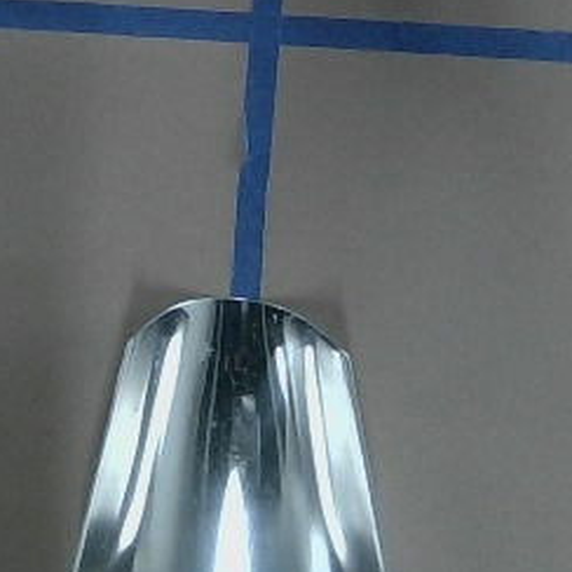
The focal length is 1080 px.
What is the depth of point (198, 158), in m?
0.360
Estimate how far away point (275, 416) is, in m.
0.343
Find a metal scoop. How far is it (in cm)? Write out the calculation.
Pixel: (221, 566)
Edge pixels: (83, 535), (378, 535)
Size in the image = 378 - 83 = 295 px
True size ≈ 9.3 cm
Distance from the camera = focal length * true size / size in the image = 1080 * 9.3 / 295 = 34.0 cm
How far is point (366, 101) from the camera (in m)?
0.358
